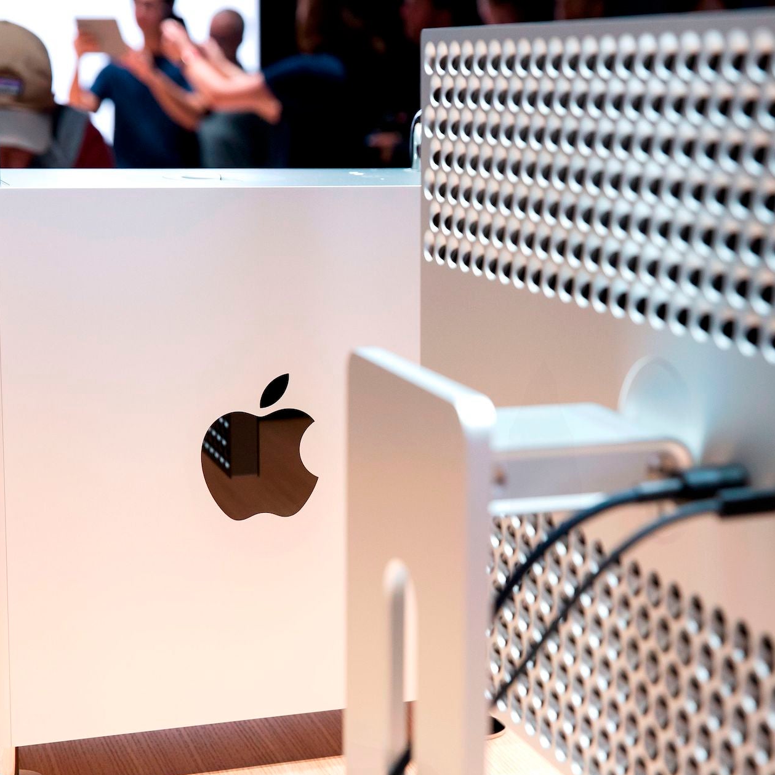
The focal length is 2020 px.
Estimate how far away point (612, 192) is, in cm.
101.5
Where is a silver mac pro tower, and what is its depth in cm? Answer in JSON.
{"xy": [154, 436], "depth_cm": 167.1}
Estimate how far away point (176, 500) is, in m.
1.688
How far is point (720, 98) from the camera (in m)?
0.958
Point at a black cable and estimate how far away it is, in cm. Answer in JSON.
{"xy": [681, 513], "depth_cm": 97.0}
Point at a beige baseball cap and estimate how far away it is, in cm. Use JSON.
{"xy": [4, 80], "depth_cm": 272.0}
